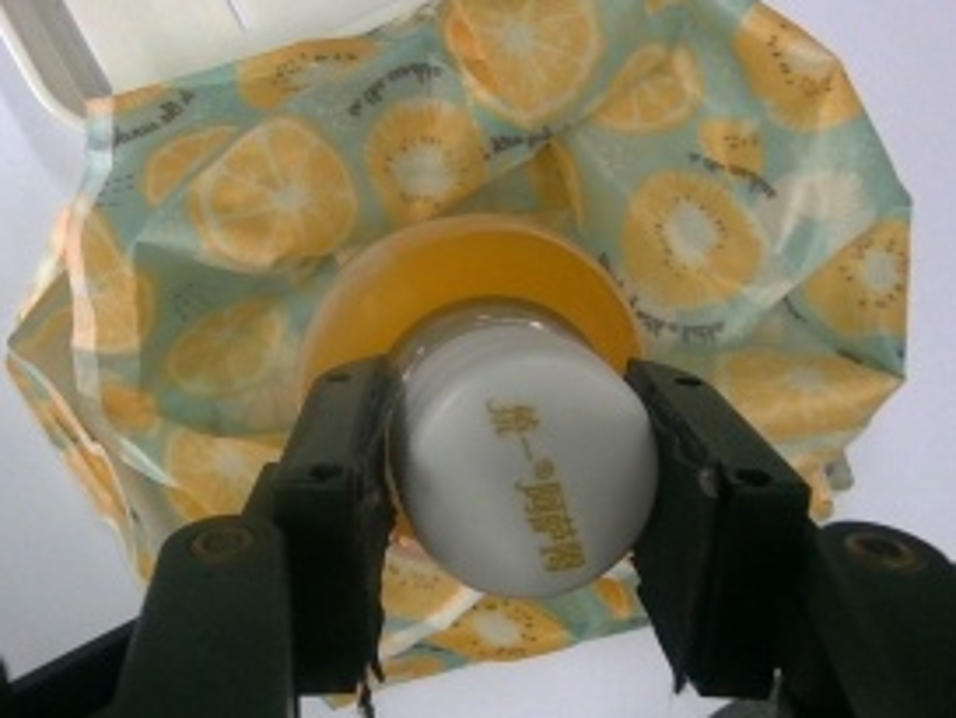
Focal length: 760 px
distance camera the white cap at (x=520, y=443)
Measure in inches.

~3.5in.

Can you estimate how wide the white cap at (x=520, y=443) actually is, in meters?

~0.032m.

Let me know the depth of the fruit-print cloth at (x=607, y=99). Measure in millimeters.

~250mm.

